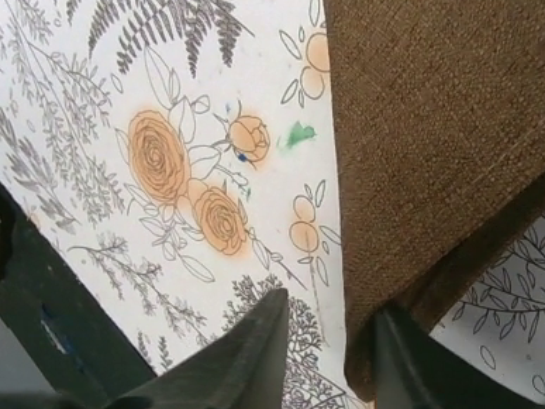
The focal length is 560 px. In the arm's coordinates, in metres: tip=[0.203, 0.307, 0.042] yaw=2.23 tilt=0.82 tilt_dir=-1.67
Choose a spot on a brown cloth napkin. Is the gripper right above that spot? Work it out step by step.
Brown cloth napkin: pixel (511, 23)
Spot straight below the gripper: (356, 284)
Offset right in the picture ~ 0.035 m
Offset up in the picture ~ 0.070 m
Picture right, in the arm's axes = (cos(yaw), sin(yaw)) = (cos(2.23), sin(2.23)) = (-0.612, 0.790)
Picture up, in the arm's axes = (-sin(yaw), cos(yaw)) = (-0.790, -0.612)
Move = offset right * picture right + offset up * picture up = 0.035 * (-0.612, 0.790) + 0.070 * (-0.790, -0.612) = (-0.077, -0.015) m
Goal = tip + move = (0.203, 0.307) + (-0.077, -0.015) = (0.126, 0.292) m
Length of the move = sqrt((-0.077)**2 + (-0.015)**2) = 0.078 m
Lined up (within 0.02 m)? 0.078 >= 0.02, so no
